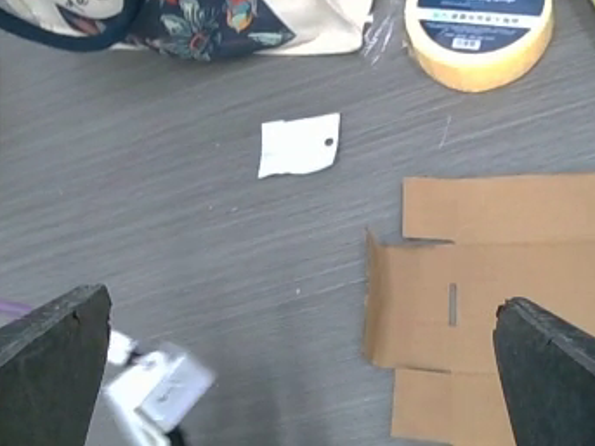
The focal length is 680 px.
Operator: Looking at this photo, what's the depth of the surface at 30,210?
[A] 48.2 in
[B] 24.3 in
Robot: B
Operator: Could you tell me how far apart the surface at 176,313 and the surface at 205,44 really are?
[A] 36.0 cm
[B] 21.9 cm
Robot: B
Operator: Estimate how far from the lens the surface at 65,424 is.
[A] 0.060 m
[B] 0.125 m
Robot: B
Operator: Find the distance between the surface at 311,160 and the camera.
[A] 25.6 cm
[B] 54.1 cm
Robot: B
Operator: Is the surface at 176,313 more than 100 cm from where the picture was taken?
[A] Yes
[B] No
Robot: B
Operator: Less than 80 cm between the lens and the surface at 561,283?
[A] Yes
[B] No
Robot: A
